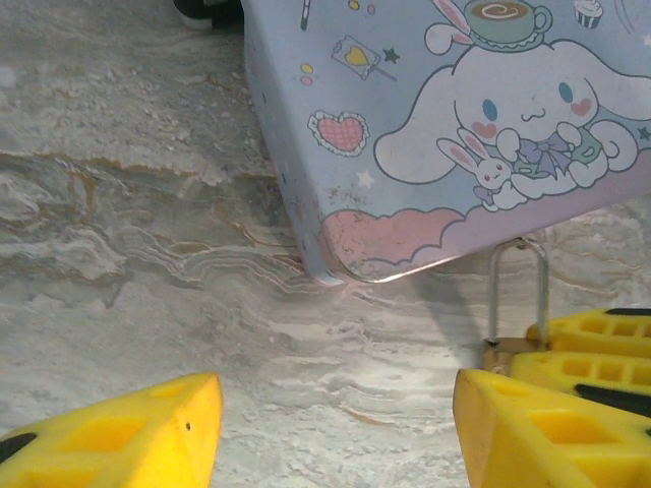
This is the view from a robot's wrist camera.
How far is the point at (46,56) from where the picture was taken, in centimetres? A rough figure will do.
19 cm

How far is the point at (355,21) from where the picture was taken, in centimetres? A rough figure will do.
14 cm

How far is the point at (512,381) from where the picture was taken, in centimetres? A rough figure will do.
8 cm

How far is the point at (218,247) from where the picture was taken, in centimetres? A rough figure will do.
19 cm

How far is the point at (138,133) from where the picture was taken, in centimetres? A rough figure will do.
19 cm

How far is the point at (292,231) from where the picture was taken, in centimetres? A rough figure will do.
19 cm

